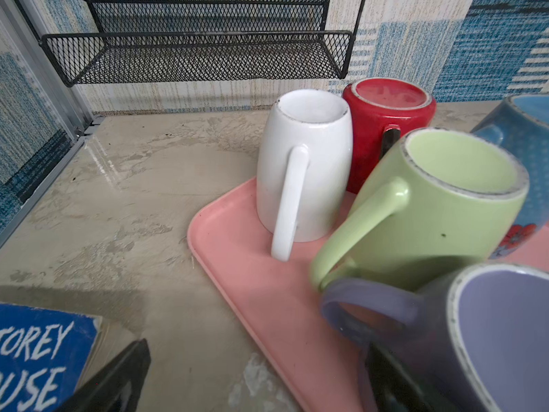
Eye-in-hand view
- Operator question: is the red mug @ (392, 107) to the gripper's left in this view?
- no
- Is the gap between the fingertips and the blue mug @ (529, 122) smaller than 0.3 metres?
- yes
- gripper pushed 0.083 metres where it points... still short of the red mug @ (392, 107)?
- yes
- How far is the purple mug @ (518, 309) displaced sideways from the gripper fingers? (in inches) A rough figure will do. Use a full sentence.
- In the left-right direction, the purple mug @ (518, 309) is displaced from the claw by 4 inches to the right.
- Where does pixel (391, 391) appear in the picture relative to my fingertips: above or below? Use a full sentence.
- In the picture, pixel (391, 391) is below the fingertips.
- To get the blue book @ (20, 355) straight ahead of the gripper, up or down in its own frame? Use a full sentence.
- In the gripper frame, the vertical direction toward the blue book @ (20, 355) is down.
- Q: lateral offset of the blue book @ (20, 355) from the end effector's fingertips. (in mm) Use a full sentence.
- The sideways correction needed to align the end effector with the blue book @ (20, 355) is 134 millimetres to the left.
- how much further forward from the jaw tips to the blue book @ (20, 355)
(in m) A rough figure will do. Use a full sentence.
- The remaining forward travel before the fingers are even with the blue book @ (20, 355) is 0.02 metres.
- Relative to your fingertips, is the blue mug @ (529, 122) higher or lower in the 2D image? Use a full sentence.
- In the 2D image, the blue mug @ (529, 122) appears higher than the fingertips.
